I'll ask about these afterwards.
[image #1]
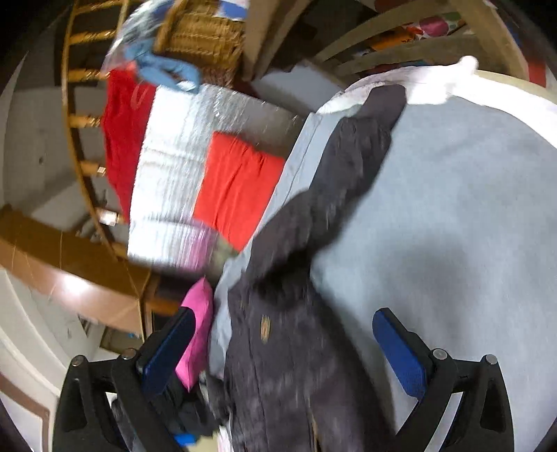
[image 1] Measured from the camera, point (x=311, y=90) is 68 cm away.
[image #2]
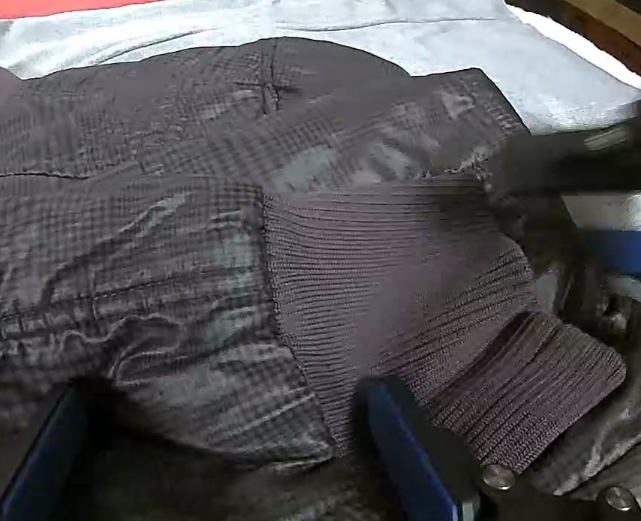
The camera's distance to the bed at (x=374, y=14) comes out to 32 cm.
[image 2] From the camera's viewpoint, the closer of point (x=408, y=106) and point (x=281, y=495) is point (x=281, y=495).
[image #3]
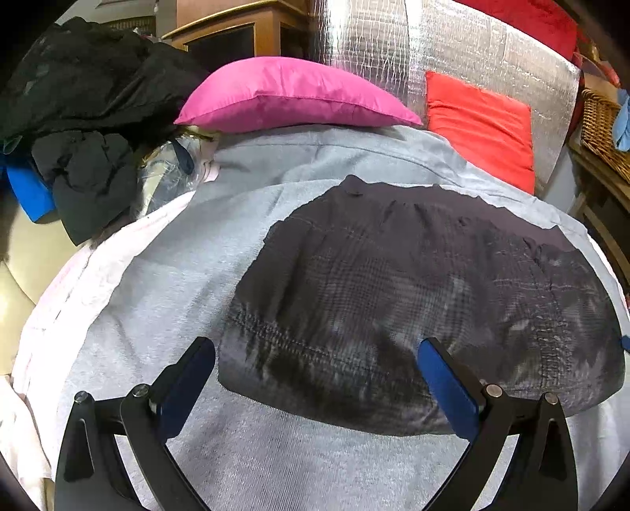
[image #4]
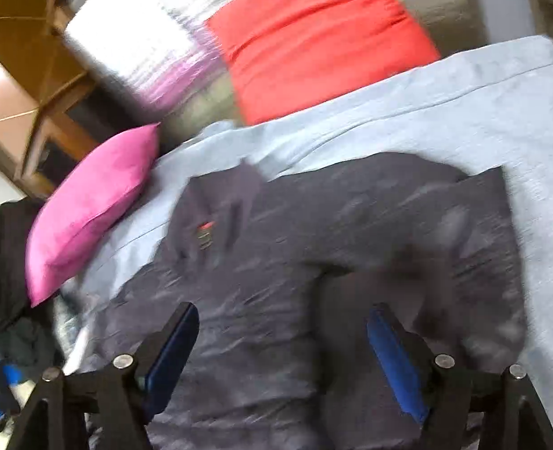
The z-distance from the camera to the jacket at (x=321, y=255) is 19 cm.
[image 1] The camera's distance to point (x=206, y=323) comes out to 66 cm.
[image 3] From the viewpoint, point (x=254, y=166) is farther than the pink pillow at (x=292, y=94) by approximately 10 cm.
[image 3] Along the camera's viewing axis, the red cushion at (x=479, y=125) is 46 cm out.
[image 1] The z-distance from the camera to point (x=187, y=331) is 9 cm.
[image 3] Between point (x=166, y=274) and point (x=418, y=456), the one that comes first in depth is point (x=418, y=456).
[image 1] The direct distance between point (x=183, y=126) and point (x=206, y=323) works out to 72 cm.
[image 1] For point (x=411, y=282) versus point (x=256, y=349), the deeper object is point (x=256, y=349).
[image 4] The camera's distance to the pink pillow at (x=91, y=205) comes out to 36 cm.
